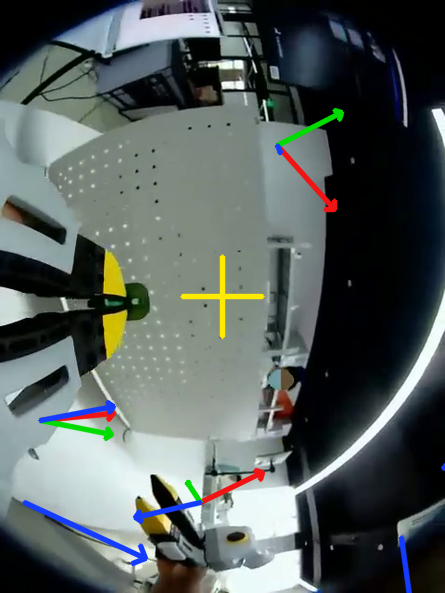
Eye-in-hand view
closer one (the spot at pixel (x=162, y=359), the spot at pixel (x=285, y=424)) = spot at pixel (x=162, y=359)
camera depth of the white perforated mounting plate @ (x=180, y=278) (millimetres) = 272
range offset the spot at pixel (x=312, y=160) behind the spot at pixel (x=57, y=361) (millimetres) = 1978
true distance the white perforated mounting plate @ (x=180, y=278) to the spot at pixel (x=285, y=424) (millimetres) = 5253
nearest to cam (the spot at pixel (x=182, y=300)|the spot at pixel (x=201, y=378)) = spot at pixel (x=182, y=300)
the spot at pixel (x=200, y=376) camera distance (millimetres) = 346
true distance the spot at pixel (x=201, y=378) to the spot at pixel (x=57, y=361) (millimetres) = 330
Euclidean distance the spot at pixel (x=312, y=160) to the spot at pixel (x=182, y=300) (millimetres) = 2971
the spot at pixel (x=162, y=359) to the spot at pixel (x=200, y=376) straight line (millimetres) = 77
